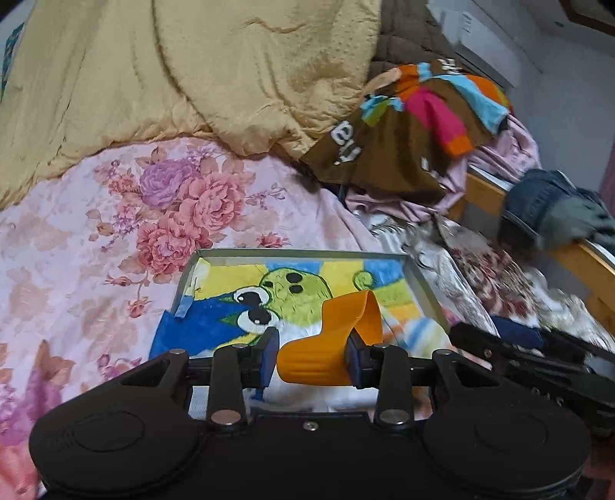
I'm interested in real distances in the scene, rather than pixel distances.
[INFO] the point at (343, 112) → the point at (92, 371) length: 27.5 inches.
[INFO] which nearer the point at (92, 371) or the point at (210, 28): The point at (92, 371).
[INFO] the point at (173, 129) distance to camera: 21.5 inches.
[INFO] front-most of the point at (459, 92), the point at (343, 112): The point at (459, 92).
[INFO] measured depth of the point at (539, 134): 71.9 inches.
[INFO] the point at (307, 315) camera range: 15.1 inches.
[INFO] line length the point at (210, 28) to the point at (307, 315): 33.6 inches.
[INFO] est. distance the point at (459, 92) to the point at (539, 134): 94.1 inches.
